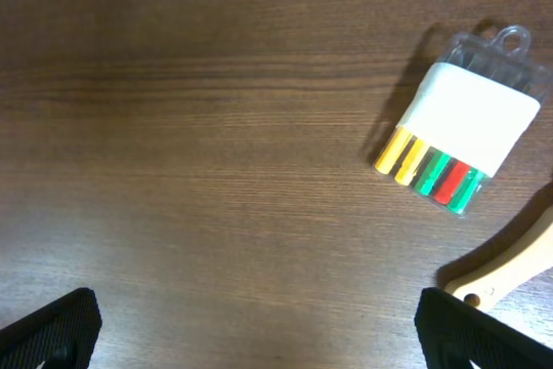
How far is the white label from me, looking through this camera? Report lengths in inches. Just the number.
8.8

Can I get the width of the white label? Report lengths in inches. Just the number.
2.8

